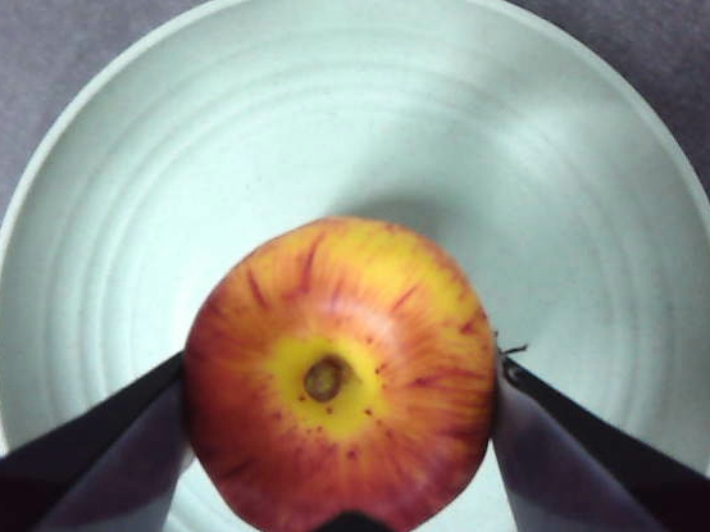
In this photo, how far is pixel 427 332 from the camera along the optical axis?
10.6 cm

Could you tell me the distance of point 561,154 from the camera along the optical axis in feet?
0.537

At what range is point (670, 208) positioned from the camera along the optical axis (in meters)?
0.156

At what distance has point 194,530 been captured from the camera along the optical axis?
0.567 feet

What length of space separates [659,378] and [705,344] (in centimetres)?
1.5

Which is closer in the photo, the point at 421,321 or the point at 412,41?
the point at 421,321

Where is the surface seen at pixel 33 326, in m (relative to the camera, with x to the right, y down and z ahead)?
(-0.090, 0.017, 0.161)

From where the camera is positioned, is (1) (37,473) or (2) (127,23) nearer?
(1) (37,473)

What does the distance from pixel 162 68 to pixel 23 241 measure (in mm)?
60

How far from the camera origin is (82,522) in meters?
0.080

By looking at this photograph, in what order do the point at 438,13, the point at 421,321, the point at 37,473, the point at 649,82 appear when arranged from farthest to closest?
the point at 649,82
the point at 438,13
the point at 421,321
the point at 37,473

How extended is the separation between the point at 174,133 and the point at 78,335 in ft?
0.212

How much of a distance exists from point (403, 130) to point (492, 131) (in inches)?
1.01

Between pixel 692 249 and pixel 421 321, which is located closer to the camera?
pixel 421 321

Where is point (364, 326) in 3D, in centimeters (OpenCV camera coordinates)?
(0.2, 1.1, 10.6)

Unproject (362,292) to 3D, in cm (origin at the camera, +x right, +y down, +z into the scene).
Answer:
(0.1, 0.5, 10.7)

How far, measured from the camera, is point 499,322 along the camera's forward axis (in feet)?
0.565

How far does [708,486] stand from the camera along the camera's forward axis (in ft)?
0.217

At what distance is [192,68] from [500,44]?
0.083 metres

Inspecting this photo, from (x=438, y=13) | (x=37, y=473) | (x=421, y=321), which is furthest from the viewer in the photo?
(x=438, y=13)

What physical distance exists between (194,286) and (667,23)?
0.526 ft

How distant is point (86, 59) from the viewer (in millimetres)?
176

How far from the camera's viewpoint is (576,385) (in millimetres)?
171
